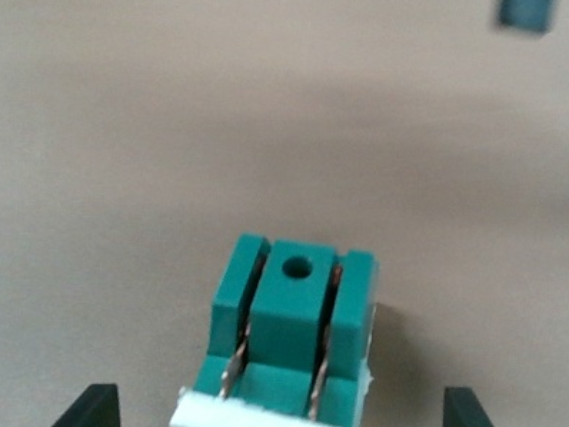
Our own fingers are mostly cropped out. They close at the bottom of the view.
Q: Compute the up-down displacement of the switch seen at 282,360 from the gripper's pointing axis in the gripper's own frame.
A: up by 2.3 centimeters
Q: What's the camera's distance to the switch seen at 282,360?
A: ~14.8 centimeters
